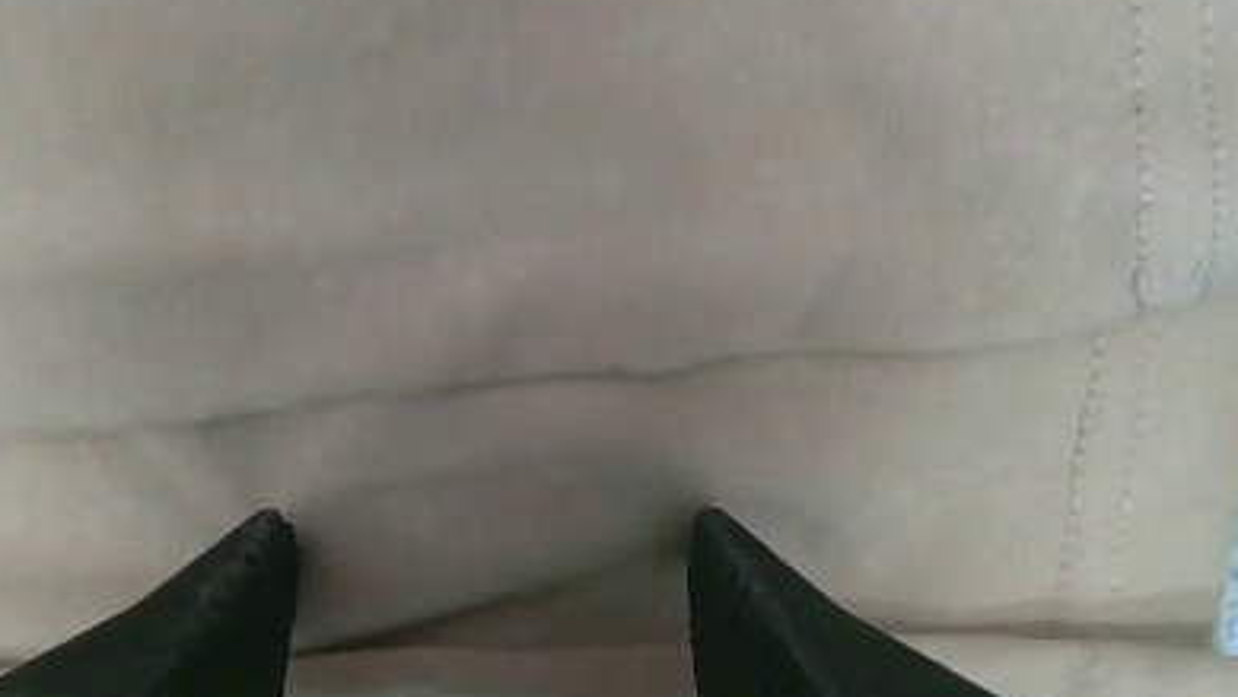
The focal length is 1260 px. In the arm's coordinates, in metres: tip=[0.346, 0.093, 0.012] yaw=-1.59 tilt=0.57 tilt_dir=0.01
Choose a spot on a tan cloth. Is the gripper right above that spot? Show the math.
Tan cloth: at (488, 90)
Spot straight below the gripper: (489, 537)
Gap right in the image ≈ 0.000 m
Gap up in the image ≈ 0.052 m
Image right, in the arm's axes = (cos(yaw), sin(yaw)) = (cos(-1.59), sin(-1.59)) = (-0.019, -1.000)
Image up, in the arm's axes = (-sin(yaw), cos(yaw)) = (1.000, -0.019)
Move = gap right · image right + gap up · image up = 0.000 · (-0.019, -1.000) + 0.052 · (1.000, -0.019) = (0.052, -0.001) m
Goal = tip + move = (0.346, 0.093) + (0.052, -0.001) = (0.398, 0.092) m
Distance to move = √(0.052² + (-0.001)²) = 0.052 m
Lined up (within 0.02 m)? 0.052 ≥ 0.02, so no
